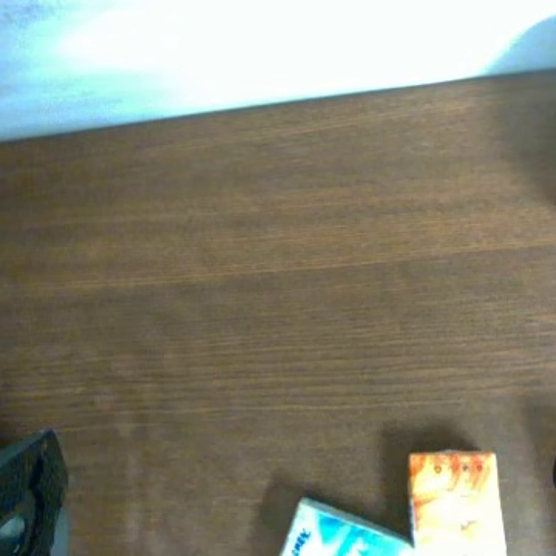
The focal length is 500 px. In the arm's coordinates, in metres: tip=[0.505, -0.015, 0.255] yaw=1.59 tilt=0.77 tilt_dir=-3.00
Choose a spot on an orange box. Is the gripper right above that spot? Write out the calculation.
Orange box: pixel (457, 522)
Spot straight below the gripper: (355, 443)
Gap right in the picture ≈ 0.062 m
Gap up in the picture ≈ -0.045 m
Picture right, in the arm's axes = (cos(yaw), sin(yaw)) = (cos(1.59), sin(1.59)) = (-0.019, 1.000)
Picture up, in the arm's axes = (-sin(yaw), cos(yaw)) = (-1.000, -0.019)
Move = gap right × picture right + gap up × picture up = 0.062 × (-0.019, 1.000) + (-0.045) × (-1.000, -0.019) = (0.044, 0.063) m
Target = tip + move = (0.505, -0.015) + (0.044, 0.063) = (0.549, 0.048) m
Length of the move = √(0.044² + 0.063²) = 0.077 m
Lined up (within 0.02 m)? 0.077 ≥ 0.02, so no
